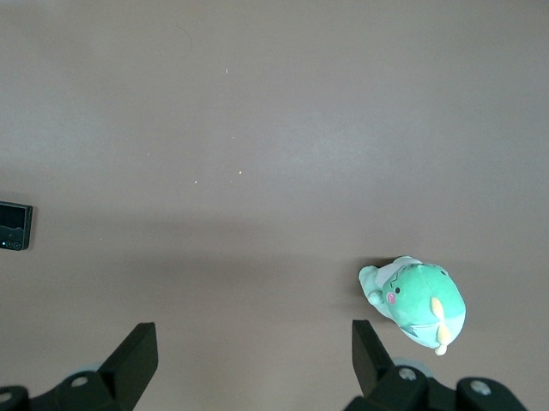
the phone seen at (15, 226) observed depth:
59.5 centimeters
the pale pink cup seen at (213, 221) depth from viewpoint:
No pale pink cup visible
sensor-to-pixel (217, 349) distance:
62.3 centimeters
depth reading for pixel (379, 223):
59.8 centimeters
